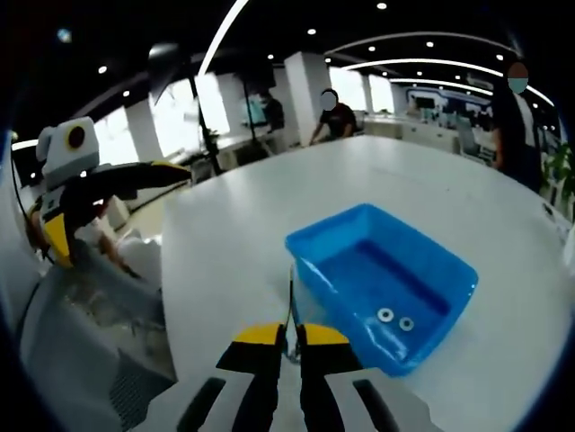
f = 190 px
The spot at x=243, y=389: more than 8 cm from the lens or not? no
Is it the case that the spot at x=160, y=149 is closer to the camera than the spot at x=191, y=353? no
Taking depth into account, what's the distance between the spot at x=191, y=353 and the spot at x=361, y=213? Reply in plain English. The direct distance between the spot at x=191, y=353 and the spot at x=361, y=213 works out to 25.7 cm.
distance from camera to the spot at x=383, y=357? Reply in plain English. The camera sees the spot at x=383, y=357 at a depth of 9.3 cm.
As seen in the photo, which lies farther from the camera: the spot at x=186, y=249 or the spot at x=141, y=218? Reply in plain English. Of the spot at x=186, y=249 and the spot at x=141, y=218, the one with the larger depth is the spot at x=141, y=218.
